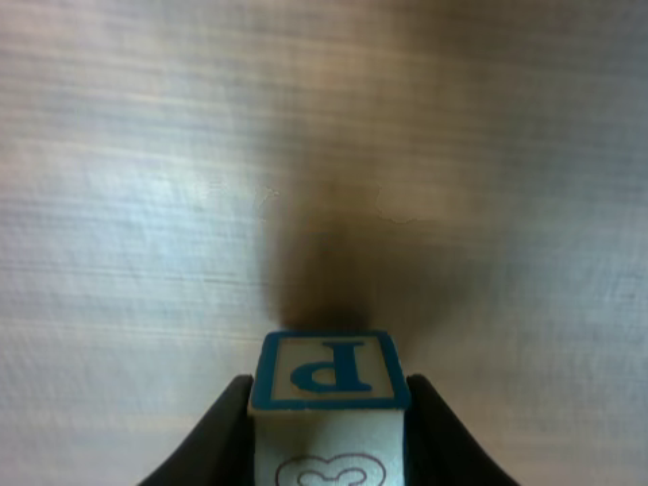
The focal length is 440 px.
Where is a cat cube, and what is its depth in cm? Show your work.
Location: (328, 398)
Edge pixels: (249, 408), (407, 408)
Span in the image = 407 - 249 = 158 px
Physical span ~ 2.8 cm
Distance = focal length * physical span / span in the image = 440 * 2.8 / 158 = 7.8 cm
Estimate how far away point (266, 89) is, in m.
0.07
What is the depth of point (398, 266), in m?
0.10
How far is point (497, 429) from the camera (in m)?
0.14
